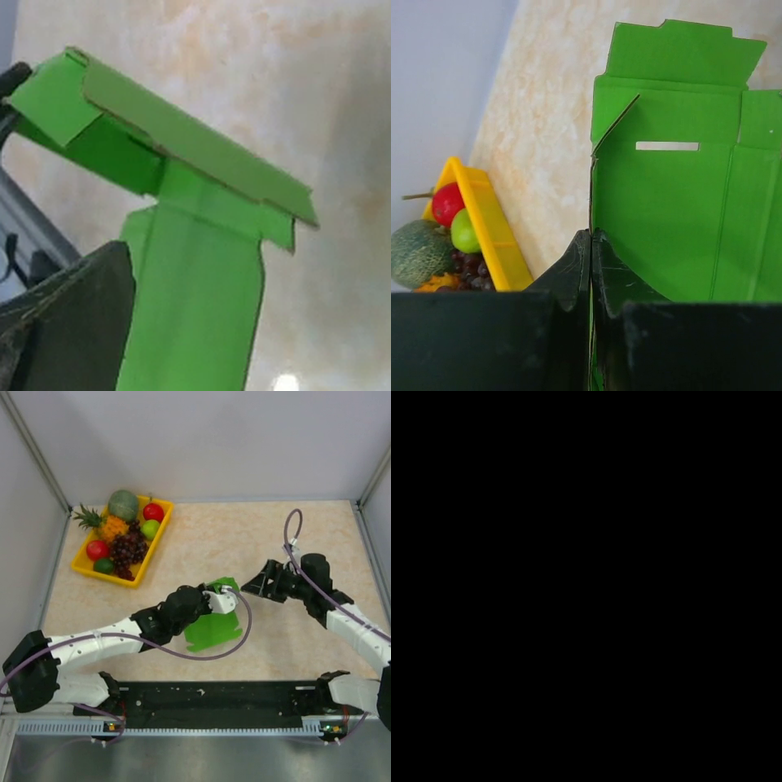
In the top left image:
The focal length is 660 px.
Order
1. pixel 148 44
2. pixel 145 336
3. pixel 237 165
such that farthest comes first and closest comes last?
pixel 148 44 → pixel 145 336 → pixel 237 165

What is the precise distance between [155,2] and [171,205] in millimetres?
232

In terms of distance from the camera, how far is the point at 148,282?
328 millimetres

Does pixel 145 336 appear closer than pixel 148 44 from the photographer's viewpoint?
Yes

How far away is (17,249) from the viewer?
0.735 m

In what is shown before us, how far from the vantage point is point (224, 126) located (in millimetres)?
427

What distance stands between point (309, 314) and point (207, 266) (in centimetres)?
11.7

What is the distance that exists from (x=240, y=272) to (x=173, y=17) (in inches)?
11.06

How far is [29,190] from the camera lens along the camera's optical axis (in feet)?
2.377

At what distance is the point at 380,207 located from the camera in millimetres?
316

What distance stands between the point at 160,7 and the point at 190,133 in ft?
1.034

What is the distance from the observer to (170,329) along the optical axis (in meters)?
0.292

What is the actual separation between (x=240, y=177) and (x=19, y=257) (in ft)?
1.858

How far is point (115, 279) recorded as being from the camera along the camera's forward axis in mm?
140

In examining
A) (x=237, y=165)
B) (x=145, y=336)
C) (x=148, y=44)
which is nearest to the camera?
(x=237, y=165)

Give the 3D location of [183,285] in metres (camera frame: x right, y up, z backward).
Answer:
(-0.004, -0.038, -0.287)

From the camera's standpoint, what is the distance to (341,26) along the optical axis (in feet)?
1.095

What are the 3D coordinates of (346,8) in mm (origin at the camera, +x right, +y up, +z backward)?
(78, 97, -330)

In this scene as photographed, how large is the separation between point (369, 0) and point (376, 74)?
1.48 inches

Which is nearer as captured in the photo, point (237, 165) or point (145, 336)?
point (237, 165)

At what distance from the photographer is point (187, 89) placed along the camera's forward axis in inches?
18.16

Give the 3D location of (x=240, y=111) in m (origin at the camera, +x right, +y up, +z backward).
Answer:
(0.029, 0.052, -0.410)
